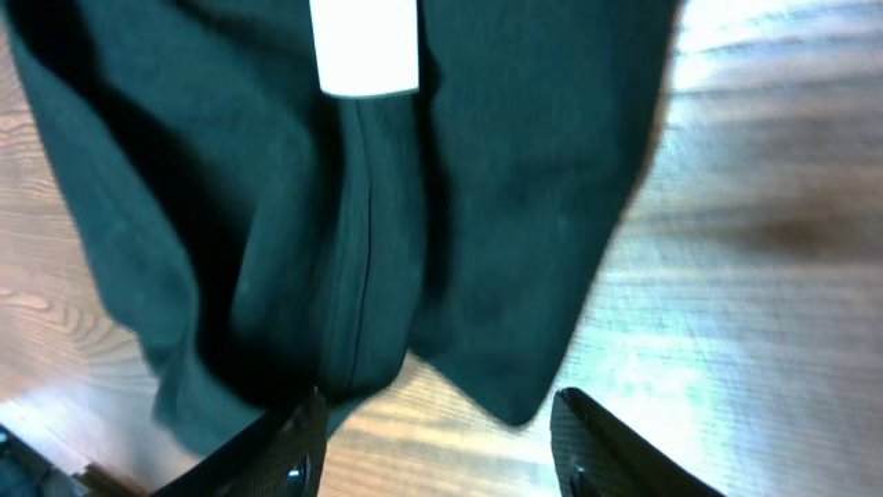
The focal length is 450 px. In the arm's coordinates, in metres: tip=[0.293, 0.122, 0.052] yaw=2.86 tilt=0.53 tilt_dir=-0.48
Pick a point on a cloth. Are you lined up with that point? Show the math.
Cloth: pixel (323, 232)
Where the gripper would land: (527, 308)
Gap right in the picture: about -0.047 m
Gap up in the picture: about 0.027 m
Picture right, in the arm's axes = (cos(yaw), sin(yaw)) = (cos(2.86), sin(2.86)) = (-0.961, 0.278)
Picture up, in the arm's axes = (-sin(yaw), cos(yaw)) = (-0.278, -0.961)
Move = gap right * picture right + gap up * picture up = -0.047 * (-0.961, 0.278) + 0.027 * (-0.278, -0.961) = (0.038, -0.039) m
Goal = tip + move = (0.293, 0.122) + (0.038, -0.039) = (0.331, 0.083) m
Length of the move = sqrt(0.038^2 + (-0.039)^2) = 0.054 m
Lined up (within 0.02 m)? 0.054 >= 0.02, so no
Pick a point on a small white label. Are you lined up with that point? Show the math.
Small white label: pixel (363, 28)
Where the gripper would land: (527, 308)
Gap right in the picture: about -0.035 m
Gap up in the picture: about 0.078 m
Picture right, in the arm's axes = (cos(yaw), sin(yaw)) = (cos(2.86), sin(2.86)) = (-0.961, 0.278)
Picture up, in the arm's axes = (-sin(yaw), cos(yaw)) = (-0.278, -0.961)
Move = gap right * picture right + gap up * picture up = -0.035 * (-0.961, 0.278) + 0.078 * (-0.278, -0.961) = (0.012, -0.085) m
Goal = tip + move = (0.293, 0.122) + (0.012, -0.085) = (0.305, 0.037) m
Length of the move = sqrt(0.012^2 + (-0.085)^2) = 0.086 m
Lined up (within 0.02 m)? 0.086 >= 0.02, so no
